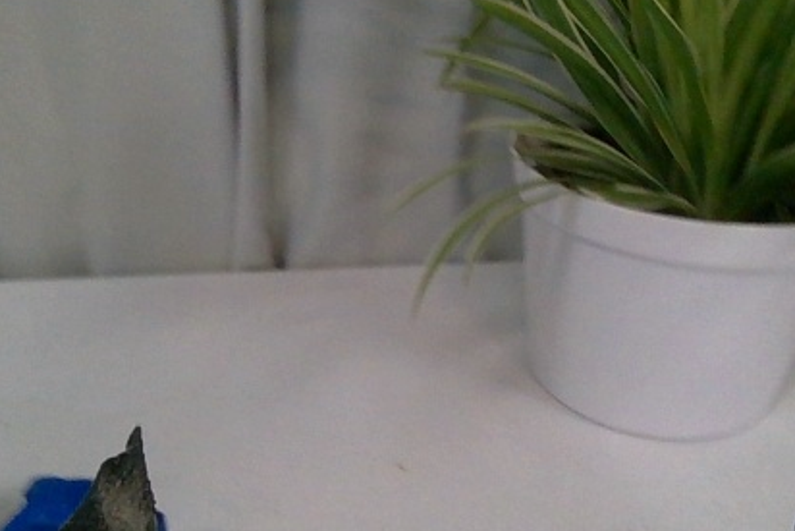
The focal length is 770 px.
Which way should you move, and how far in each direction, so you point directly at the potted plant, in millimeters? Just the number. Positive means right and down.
(+126, -15)

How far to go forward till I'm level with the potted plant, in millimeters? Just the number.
256

